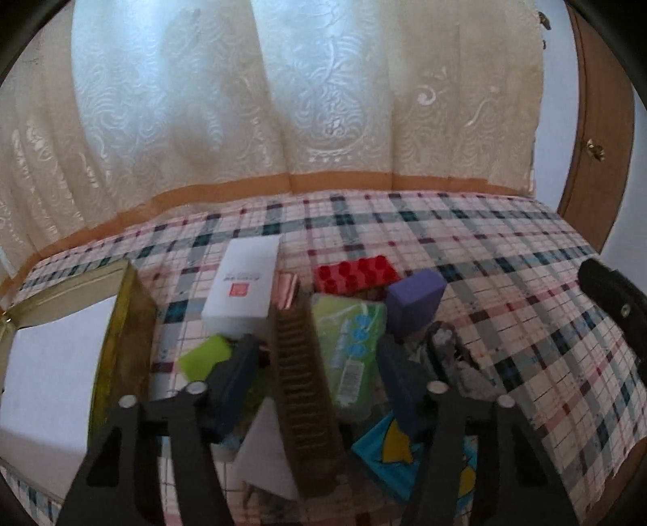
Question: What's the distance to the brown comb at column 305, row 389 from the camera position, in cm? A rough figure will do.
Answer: It's roughly 10 cm from the lens.

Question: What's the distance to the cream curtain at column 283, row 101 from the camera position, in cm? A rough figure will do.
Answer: It's roughly 24 cm from the lens.

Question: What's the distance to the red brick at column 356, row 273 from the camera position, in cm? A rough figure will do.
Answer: It's roughly 19 cm from the lens.

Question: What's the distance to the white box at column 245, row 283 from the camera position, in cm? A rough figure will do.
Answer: It's roughly 15 cm from the lens.

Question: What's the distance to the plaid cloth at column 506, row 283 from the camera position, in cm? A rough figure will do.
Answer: It's roughly 19 cm from the lens.

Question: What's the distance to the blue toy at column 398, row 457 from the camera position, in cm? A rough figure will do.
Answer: It's roughly 8 cm from the lens.

